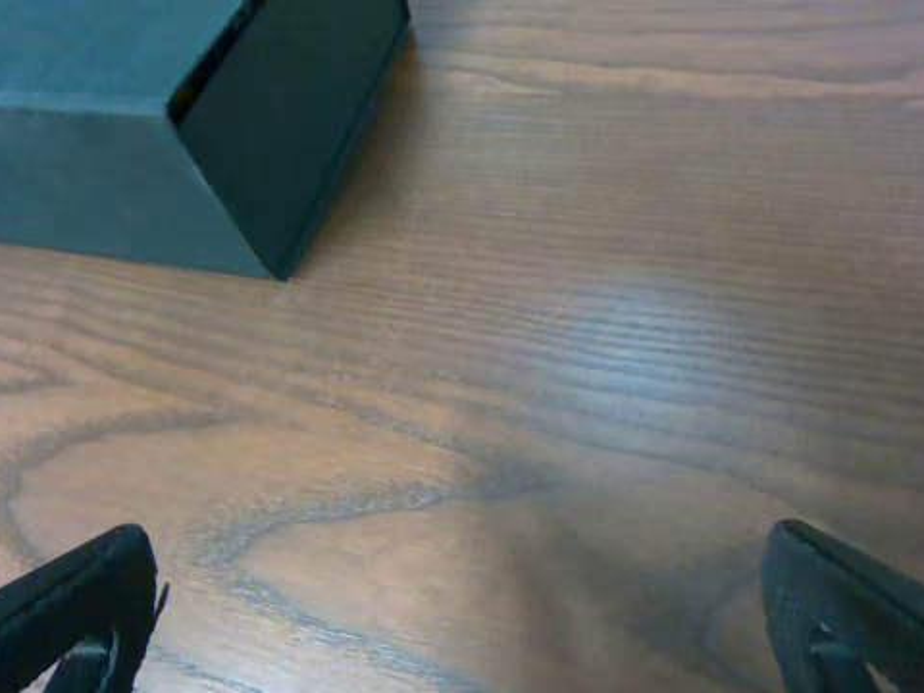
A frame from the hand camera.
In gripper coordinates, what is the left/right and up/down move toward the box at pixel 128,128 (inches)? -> It's 3.8 inches to the left and 2.1 inches up.
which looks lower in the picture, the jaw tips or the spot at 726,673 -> In the picture, the spot at 726,673 appears lower than the jaw tips.
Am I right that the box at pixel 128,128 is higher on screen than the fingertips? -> Yes.
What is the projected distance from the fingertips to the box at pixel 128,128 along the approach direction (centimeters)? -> Roughly 12.2 centimeters.
